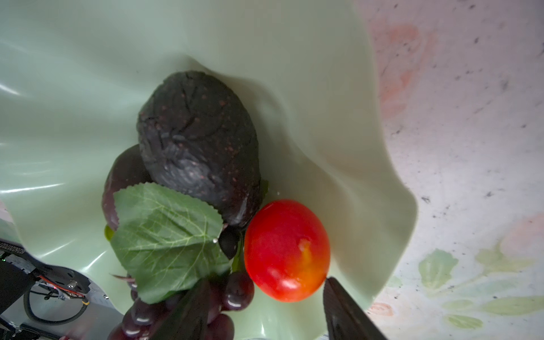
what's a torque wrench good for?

it tightens a bolt or nut to a specific torque so it isn't too loose or too tight.

Is it the leaf at <168, 235> or the point at <487, 231> that's farther from the camera?

The point at <487, 231> is the more distant one.

does the orange-red fruit at <287, 250> exceed 100 mm in distance from the camera

No.

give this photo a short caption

gripper reaching into a bowl of fruit

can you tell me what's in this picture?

a pale green wavy-edged bowl holds a shiny red round fruit, dark bumpy fruit, a green leaf and some dark grapes, on a surface with a faded floral print, with dark gripper fingers at the bottom edge.

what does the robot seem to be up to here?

picking up or placing fruit in a bowl

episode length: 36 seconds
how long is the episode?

36 seconds

